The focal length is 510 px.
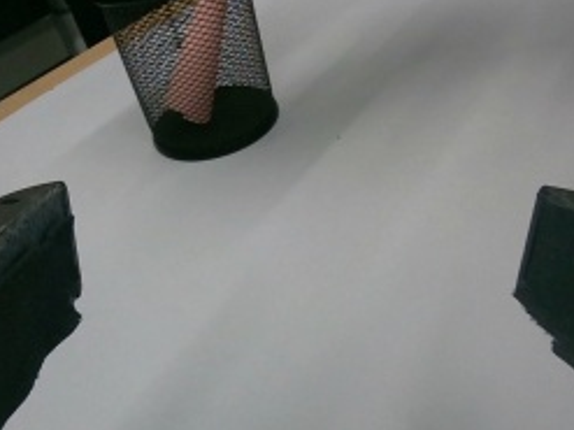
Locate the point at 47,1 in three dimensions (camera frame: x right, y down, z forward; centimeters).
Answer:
(-83.4, -74.4, 172.7)

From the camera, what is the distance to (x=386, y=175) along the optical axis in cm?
25.9

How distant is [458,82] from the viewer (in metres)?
0.316

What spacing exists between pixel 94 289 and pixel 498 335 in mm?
174

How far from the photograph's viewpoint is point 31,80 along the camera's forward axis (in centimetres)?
176.4

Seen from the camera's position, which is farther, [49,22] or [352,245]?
[49,22]

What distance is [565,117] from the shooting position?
0.270 metres

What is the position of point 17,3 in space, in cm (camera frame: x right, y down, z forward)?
(-91.9, -72.1, 168.4)

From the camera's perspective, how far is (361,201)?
248 mm

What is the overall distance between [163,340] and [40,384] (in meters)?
0.052

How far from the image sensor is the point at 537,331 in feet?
0.586

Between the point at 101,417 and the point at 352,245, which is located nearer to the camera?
the point at 101,417

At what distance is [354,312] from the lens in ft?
0.649

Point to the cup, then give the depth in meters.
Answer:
(205,63), 0.271 meters

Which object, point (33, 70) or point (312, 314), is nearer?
point (312, 314)

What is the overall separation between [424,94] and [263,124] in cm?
9.9

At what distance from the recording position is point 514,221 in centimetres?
22.0

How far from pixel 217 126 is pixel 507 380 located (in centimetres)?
20.1
